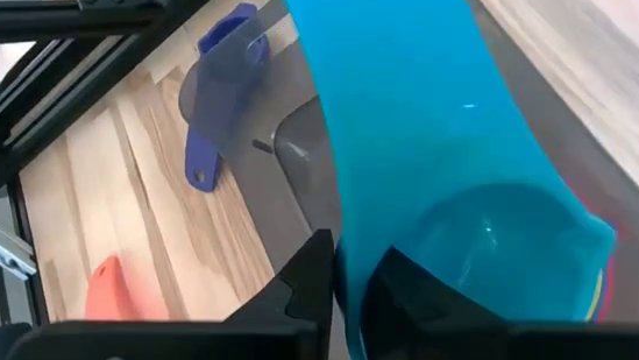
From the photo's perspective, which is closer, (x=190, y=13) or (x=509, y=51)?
(x=509, y=51)

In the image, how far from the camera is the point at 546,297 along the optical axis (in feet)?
0.403

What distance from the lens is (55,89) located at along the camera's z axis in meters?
0.355

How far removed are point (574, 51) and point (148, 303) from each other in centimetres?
32.1

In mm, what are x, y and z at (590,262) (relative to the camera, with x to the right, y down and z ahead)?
(89, 27, 126)

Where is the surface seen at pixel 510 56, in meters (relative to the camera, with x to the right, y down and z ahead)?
(0.106, -0.069, 0.212)

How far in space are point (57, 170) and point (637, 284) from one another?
1.440ft

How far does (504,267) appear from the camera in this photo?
0.123 m

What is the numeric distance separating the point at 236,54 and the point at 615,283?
0.855ft

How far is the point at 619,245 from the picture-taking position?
179 millimetres

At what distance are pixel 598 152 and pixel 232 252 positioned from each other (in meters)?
0.221

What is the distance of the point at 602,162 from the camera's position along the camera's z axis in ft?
0.614

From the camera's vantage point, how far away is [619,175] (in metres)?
0.184

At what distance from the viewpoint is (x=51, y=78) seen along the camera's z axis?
0.356 metres

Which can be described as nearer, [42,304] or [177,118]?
[177,118]

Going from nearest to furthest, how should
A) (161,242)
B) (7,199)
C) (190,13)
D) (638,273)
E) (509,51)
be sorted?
(638,273) < (509,51) < (161,242) < (190,13) < (7,199)

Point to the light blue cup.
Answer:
(431, 145)

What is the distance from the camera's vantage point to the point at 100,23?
283 millimetres
